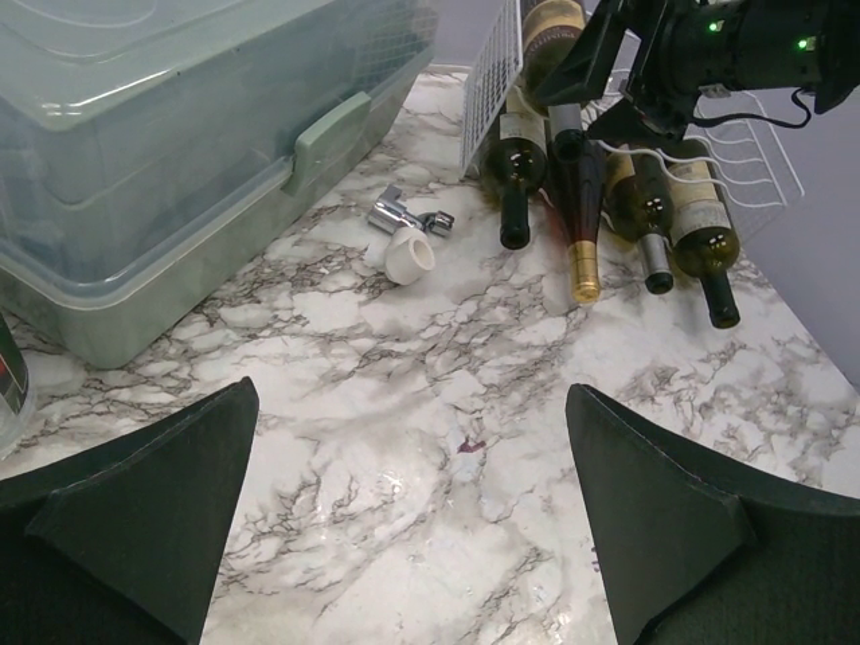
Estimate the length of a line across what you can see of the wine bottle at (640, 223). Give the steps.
Real size: about 7.1 cm
Opposite edges: (609, 223), (671, 223)
Size in the image = 671 - 609 = 62 px
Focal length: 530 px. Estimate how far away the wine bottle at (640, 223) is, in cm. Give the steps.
Depth = focal length * real size / size in the image = 530 * 7.1 / 62 = 60.7 cm
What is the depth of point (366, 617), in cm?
33.8
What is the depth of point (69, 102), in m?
0.202
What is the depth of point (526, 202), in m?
0.539
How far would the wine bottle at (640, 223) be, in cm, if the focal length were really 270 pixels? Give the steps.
Depth = focal length * real size / size in the image = 270 * 7.1 / 62 = 30.9 cm
